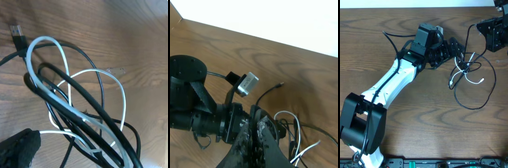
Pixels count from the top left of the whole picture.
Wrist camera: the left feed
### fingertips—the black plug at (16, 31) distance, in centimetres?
18.1 centimetres, roughly.

